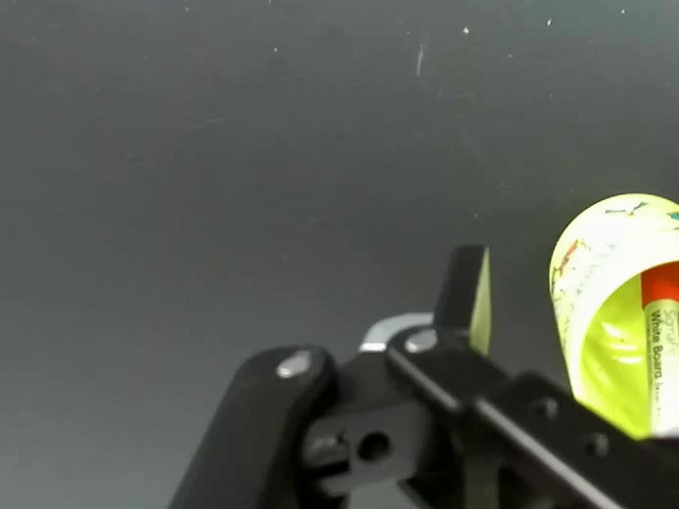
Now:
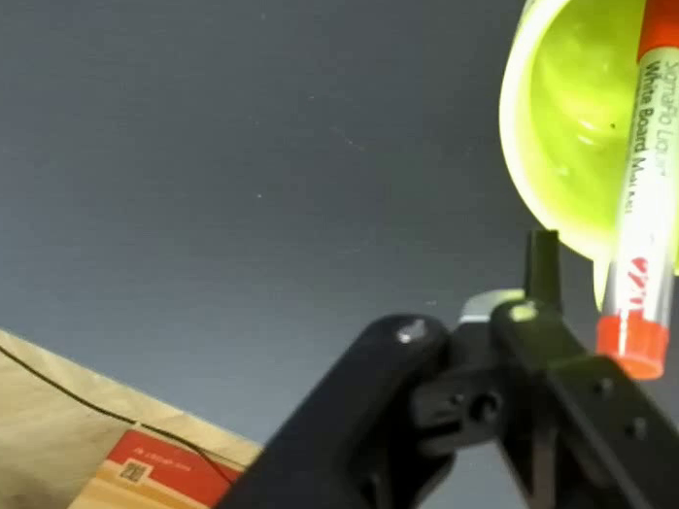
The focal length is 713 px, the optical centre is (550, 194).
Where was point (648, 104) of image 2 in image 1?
[658, 342]
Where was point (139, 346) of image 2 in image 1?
out of view
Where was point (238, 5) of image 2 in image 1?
[342, 292]
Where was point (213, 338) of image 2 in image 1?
out of view
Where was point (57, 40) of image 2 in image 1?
[203, 335]
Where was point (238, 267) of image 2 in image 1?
hidden
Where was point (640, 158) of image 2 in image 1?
[661, 381]
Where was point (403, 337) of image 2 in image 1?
on the gripper
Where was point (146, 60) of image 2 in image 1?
[270, 340]
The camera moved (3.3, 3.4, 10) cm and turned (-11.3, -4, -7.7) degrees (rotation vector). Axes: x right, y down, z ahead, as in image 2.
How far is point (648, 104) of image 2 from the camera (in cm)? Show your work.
Match in image 1: (658, 342)
Lens distortion: small
Without the rotation = (658, 342) rotated by (11.3, 4, 7.7) degrees = (695, 217)
Disparity in y = 217 - 104 = 113 px
Pixels from centre = 217 - 194 = 23 px
Depth = (focal length * move down - pixels from centre * move ahead) / disparity = (713 * 3.4 - 23 * 10) / 113 = (2424.2 - 230) / 113 = 2194.2 / 113 = 19.4 cm
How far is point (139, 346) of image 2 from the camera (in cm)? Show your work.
Match in image 1: out of view, so can't triangulate
Estimated depth ~ 31.9 cm
